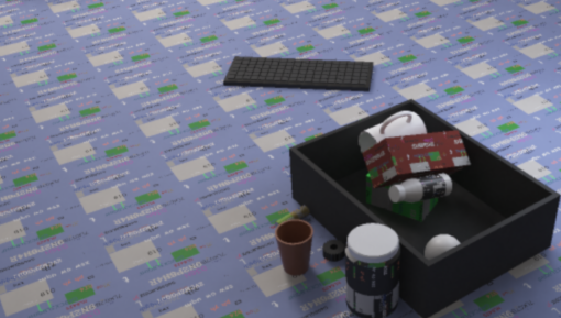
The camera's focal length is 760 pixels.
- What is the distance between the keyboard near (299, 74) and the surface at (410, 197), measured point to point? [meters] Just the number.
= 0.64
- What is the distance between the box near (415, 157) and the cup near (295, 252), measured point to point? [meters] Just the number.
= 0.28
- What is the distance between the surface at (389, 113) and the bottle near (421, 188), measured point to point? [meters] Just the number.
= 0.25
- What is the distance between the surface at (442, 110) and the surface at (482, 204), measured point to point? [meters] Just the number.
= 0.35
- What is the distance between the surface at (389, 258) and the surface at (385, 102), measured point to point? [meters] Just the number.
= 0.69
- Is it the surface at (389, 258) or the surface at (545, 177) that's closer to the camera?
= surface at (389, 258)
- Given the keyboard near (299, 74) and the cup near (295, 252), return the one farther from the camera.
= keyboard
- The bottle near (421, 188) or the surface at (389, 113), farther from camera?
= surface at (389, 113)
